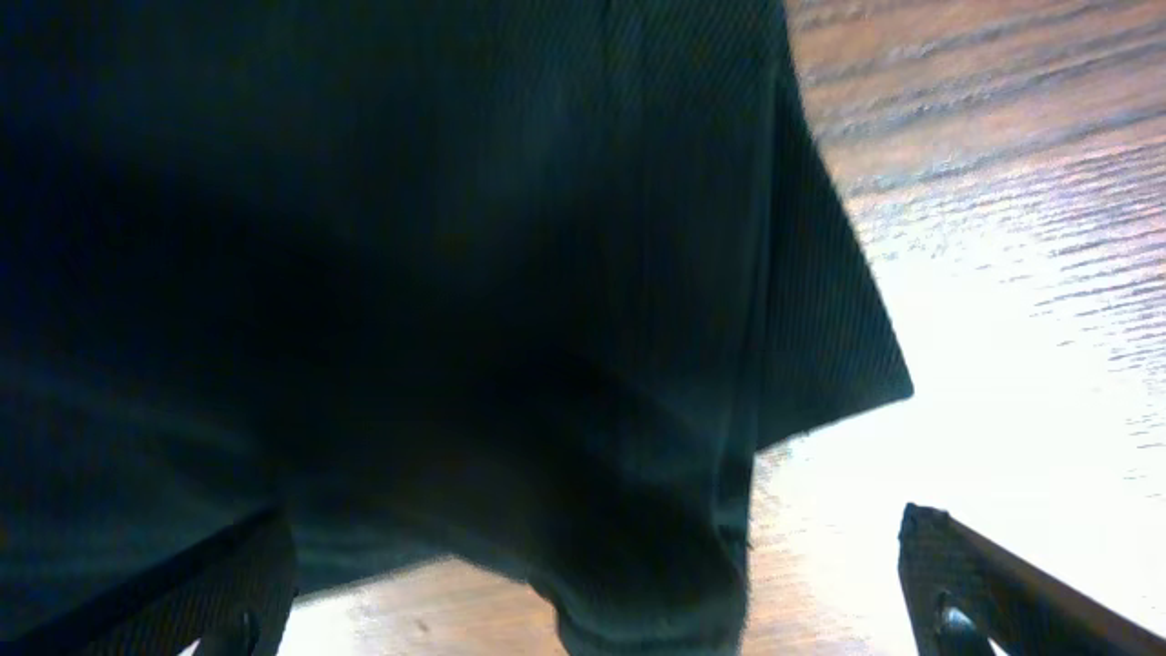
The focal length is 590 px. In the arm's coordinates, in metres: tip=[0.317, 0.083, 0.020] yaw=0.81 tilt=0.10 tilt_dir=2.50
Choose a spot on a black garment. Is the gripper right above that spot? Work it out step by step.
Black garment: pixel (439, 288)
Spot straight below the gripper: (578, 468)
Error right in the picture ~ -0.026 m
Error up in the picture ~ 0.036 m
Picture right, in the arm's axes = (cos(yaw), sin(yaw)) = (cos(0.81), sin(0.81)) = (0.689, 0.724)
Picture up, in the arm's axes = (-sin(yaw), cos(yaw)) = (-0.724, 0.689)
Move = error right * picture right + error up * picture up = -0.026 * (0.689, 0.724) + 0.036 * (-0.724, 0.689) = (-0.044, 0.006) m
New position = tip + move = (0.317, 0.083) + (-0.044, 0.006) = (0.273, 0.089) m
Length of the move = sqrt((-0.044)**2 + 0.006**2) = 0.044 m
Lined up (within 0.02 m)? 0.044 >= 0.02, so no
